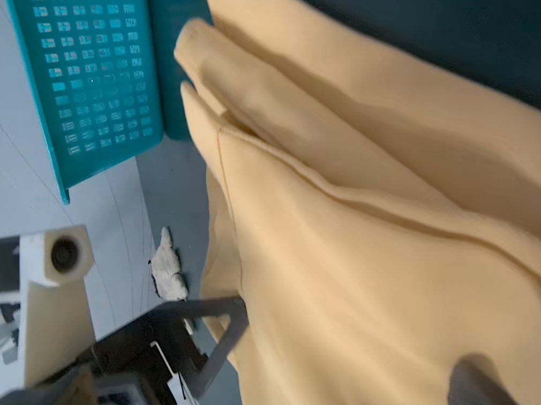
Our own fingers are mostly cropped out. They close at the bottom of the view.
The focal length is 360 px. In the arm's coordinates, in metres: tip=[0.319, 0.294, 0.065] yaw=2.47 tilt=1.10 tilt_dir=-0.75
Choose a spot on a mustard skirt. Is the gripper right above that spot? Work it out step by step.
Mustard skirt: pixel (410, 259)
Spot straight below the gripper: (395, 322)
Gap right in the picture ≈ 0.002 m
Gap up in the picture ≈ 0.025 m
Picture right, in the arm's axes = (cos(yaw), sin(yaw)) = (cos(2.47), sin(2.47)) = (-0.783, 0.622)
Picture up, in the arm's axes = (-sin(yaw), cos(yaw)) = (-0.622, -0.783)
Move = gap right × picture right + gap up × picture up = 0.002 × (-0.783, 0.622) + 0.025 × (-0.622, -0.783) = (-0.017, -0.018) m
New position = tip + move = (0.319, 0.294) + (-0.017, -0.018) = (0.302, 0.276) m
Distance to move = √((-0.017)² + (-0.018)²) = 0.025 m
Lined up (within 0.02 m)? 0.025 ≥ 0.02, so no
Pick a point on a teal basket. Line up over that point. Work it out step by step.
Teal basket: pixel (87, 36)
Spot straight below the gripper: (395, 322)
Gap right in the picture ≈ -0.283 m
Gap up in the picture ≈ 0.071 m
Picture right, in the arm's axes = (cos(yaw), sin(yaw)) = (cos(2.47), sin(2.47)) = (-0.783, 0.622)
Picture up, in the arm's axes = (-sin(yaw), cos(yaw)) = (-0.622, -0.783)
Move = gap right × picture right + gap up × picture up = -0.283 × (-0.783, 0.622) + 0.071 × (-0.622, -0.783) = (0.177, -0.232) m
New position = tip + move = (0.319, 0.294) + (0.177, -0.232) = (0.496, 0.062) m
Distance to move = √(0.177² + (-0.232)²) = 0.292 m
Already lined up (within 0.02 m)? 0.292 ≥ 0.02, so no
